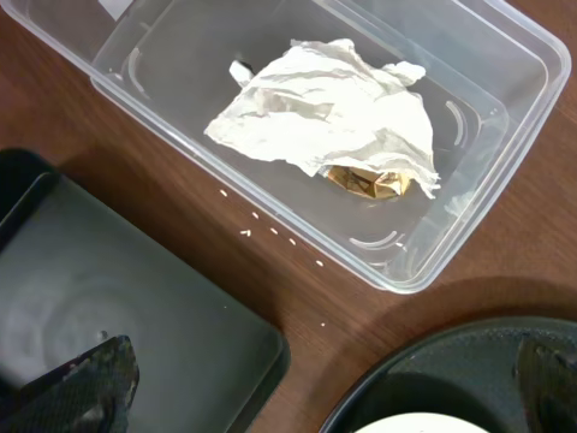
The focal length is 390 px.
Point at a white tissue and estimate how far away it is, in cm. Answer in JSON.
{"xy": [323, 112], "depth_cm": 29.3}
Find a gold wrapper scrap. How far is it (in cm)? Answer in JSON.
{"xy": [374, 185], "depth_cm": 30.0}
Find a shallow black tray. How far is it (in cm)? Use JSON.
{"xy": [446, 377], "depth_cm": 31.1}
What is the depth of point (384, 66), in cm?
34.3
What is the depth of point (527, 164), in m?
0.339
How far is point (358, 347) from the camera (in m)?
0.316
